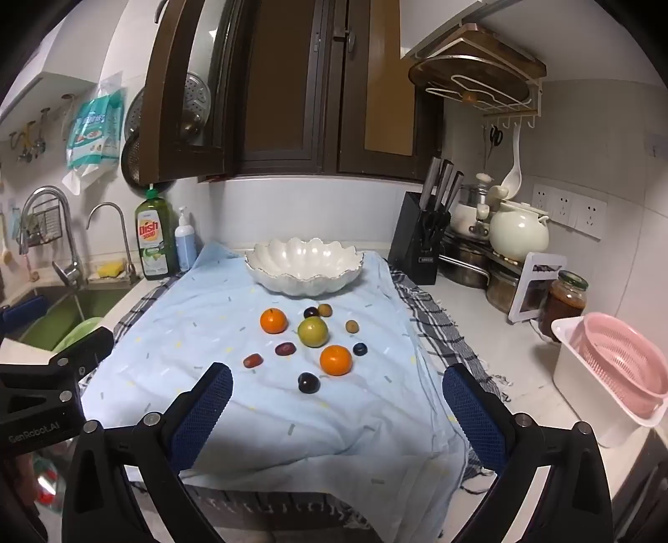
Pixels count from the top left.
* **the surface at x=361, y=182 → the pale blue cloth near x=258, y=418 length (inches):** 25.2
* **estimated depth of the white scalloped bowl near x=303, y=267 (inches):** 26.6
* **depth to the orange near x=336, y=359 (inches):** 13.0
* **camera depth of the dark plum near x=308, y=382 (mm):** 303
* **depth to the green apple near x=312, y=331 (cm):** 38.1
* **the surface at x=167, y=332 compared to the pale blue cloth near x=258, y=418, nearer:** pale blue cloth near x=258, y=418
